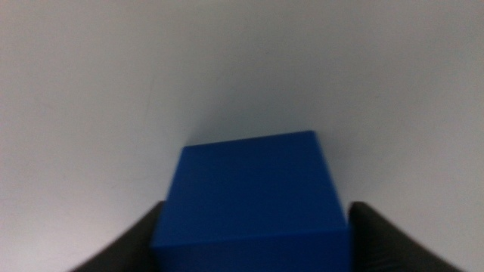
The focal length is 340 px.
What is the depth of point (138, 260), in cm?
8.4
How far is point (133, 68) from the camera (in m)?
0.117
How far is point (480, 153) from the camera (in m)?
0.126
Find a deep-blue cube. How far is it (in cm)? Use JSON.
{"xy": [252, 219], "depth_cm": 8.7}
